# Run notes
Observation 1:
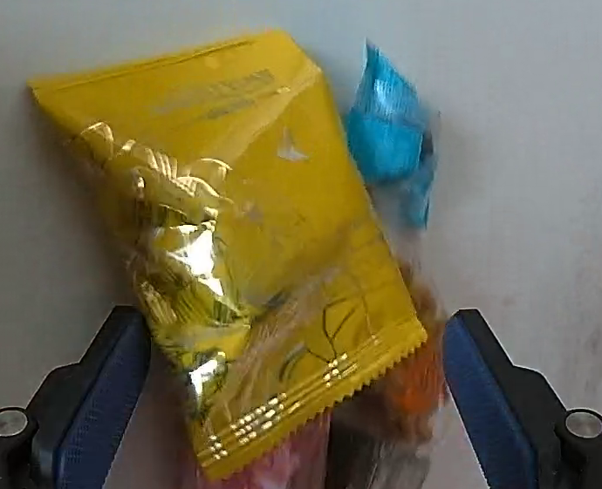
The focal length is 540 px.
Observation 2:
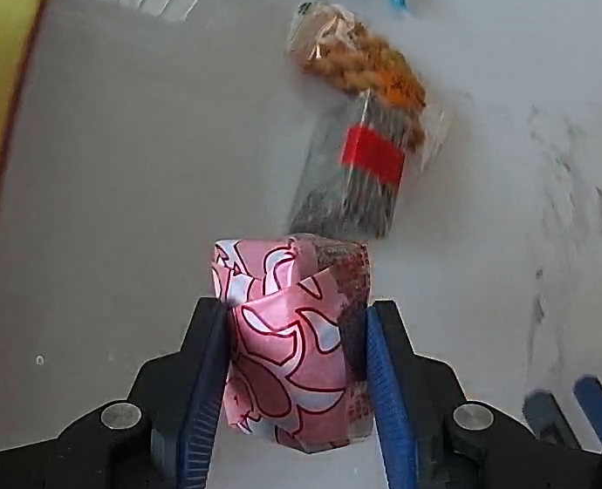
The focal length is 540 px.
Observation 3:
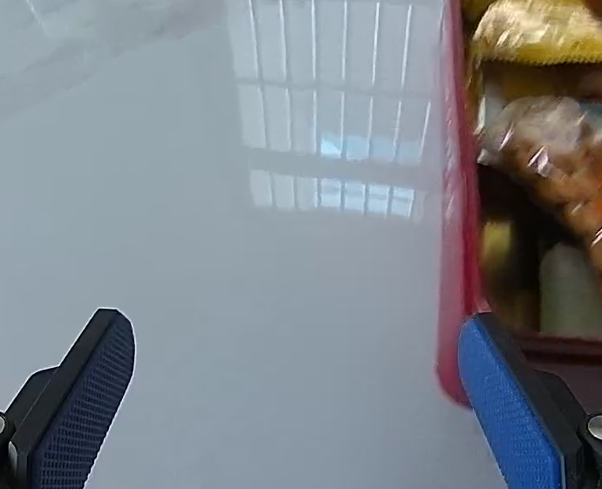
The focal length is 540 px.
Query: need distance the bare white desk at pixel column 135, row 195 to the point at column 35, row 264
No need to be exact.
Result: about 5 cm
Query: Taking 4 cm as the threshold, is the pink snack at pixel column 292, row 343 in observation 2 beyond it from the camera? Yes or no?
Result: yes
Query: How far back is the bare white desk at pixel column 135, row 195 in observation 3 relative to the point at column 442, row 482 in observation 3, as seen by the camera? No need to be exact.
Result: about 7 cm
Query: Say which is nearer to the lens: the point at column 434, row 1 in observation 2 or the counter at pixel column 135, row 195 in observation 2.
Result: the counter at pixel column 135, row 195 in observation 2
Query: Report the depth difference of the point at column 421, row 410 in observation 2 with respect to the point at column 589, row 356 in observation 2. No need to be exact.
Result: about -27 cm
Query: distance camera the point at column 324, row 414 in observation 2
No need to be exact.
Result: about 11 cm
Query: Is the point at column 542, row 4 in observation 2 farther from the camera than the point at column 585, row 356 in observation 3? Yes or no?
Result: yes
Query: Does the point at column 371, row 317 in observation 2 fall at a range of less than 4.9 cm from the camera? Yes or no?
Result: no
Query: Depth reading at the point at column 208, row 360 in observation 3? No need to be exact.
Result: about 18 cm
